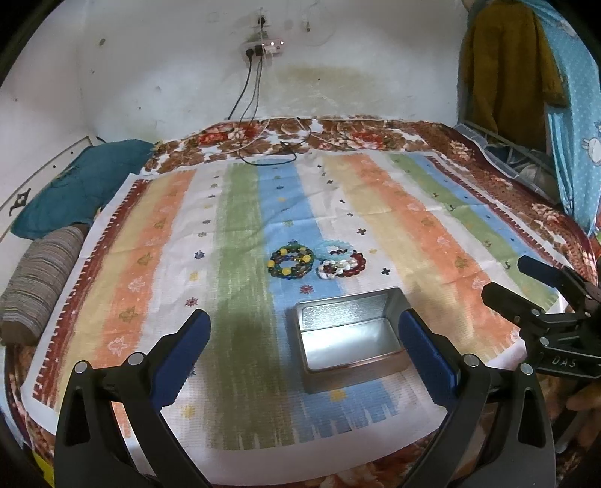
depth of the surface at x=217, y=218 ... 51 cm
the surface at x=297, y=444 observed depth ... 18 cm
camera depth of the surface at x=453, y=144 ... 94 cm
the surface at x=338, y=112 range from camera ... 100 cm
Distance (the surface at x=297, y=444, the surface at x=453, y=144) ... 134 cm
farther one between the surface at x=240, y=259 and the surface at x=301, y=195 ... The surface at x=301, y=195
